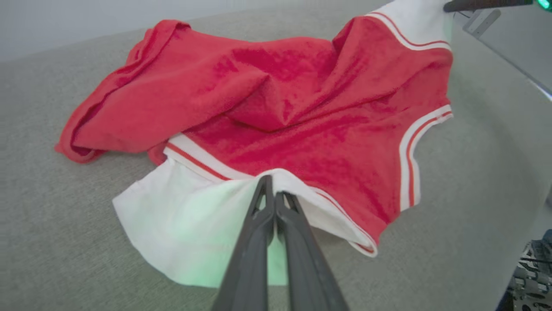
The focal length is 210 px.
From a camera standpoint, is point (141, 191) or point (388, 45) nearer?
point (141, 191)

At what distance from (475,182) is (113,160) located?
340 millimetres

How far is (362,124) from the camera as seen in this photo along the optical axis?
208 millimetres

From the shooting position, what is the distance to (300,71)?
0.21 meters

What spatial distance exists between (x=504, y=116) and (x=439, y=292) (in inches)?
10.79

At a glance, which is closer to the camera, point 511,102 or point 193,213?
point 193,213

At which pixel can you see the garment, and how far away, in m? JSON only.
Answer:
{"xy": [301, 107], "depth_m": 0.187}

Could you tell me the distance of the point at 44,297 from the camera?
11.8 centimetres

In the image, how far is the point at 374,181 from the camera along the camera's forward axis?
0.18 m

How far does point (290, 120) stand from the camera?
0.18m

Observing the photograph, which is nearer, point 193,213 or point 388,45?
point 193,213

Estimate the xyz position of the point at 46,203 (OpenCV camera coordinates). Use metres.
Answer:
(-0.162, 0.038, 0.145)

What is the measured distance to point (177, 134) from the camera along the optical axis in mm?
161

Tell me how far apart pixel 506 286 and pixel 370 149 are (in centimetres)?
17.1

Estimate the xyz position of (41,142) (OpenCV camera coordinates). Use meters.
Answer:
(-0.193, -0.006, 0.168)

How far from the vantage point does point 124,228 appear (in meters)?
0.14

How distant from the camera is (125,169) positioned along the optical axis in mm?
164

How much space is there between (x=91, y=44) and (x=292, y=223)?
1.014 ft
